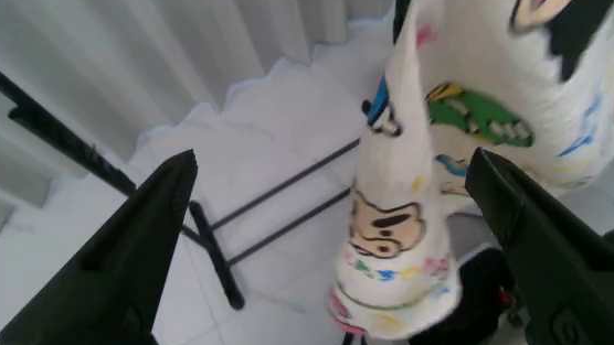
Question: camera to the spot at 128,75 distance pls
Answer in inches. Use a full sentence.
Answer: Seen from the camera, the spot at 128,75 lies at a depth of 46.9in.

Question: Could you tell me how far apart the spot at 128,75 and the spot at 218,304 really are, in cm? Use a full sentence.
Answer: Going straight from the spot at 128,75 to the spot at 218,304 covers 80.6cm.

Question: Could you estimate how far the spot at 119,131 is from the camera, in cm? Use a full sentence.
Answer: The distance between the lens and the spot at 119,131 is 132.2cm.

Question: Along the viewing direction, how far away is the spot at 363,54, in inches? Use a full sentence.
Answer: Relative to the camera, the spot at 363,54 sits at a depth of 57.4in.

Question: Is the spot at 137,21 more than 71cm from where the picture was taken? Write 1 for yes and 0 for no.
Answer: 1

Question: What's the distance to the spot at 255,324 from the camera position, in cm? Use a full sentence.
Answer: Along the camera's viewing axis, the spot at 255,324 is 102.2cm out.

